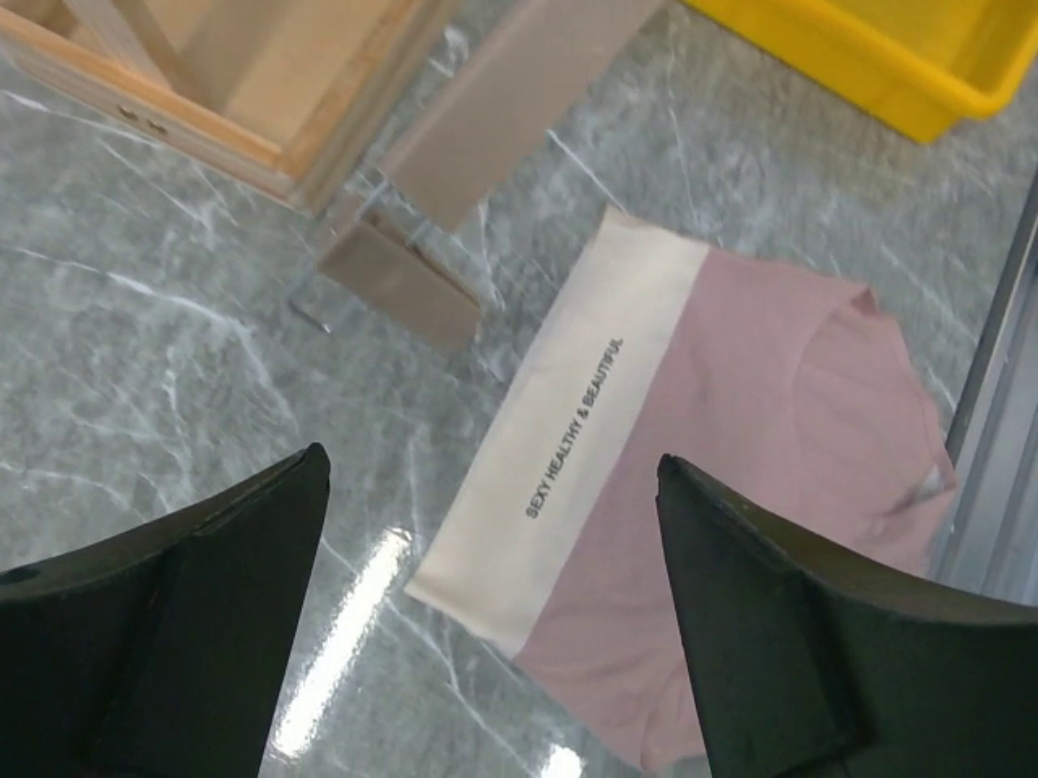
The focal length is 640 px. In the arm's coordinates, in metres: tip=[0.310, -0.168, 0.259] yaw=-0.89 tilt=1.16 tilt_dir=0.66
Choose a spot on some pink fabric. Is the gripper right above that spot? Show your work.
Pink fabric: at (787, 389)
Going straight down, the gripper lands at: (489, 531)
Error right in the image ≈ 0.193 m
Error up in the image ≈ 0.093 m
Image right, in the arm's axes = (cos(yaw), sin(yaw)) = (cos(-0.89), sin(-0.89)) = (0.629, -0.777)
Image up, in the arm's axes = (-sin(yaw), cos(yaw)) = (0.777, 0.629)
Move = error right × image right + error up × image up = 0.193 × (0.629, -0.777) + 0.093 × (0.777, 0.629) = (0.194, -0.091) m
Target = tip + move = (0.310, -0.168) + (0.194, -0.091) = (0.504, -0.259) m
Length of the move = √(0.194² + (-0.091)²) = 0.214 m
Lined up (within 0.02 m)? 0.214 ≥ 0.02, so no
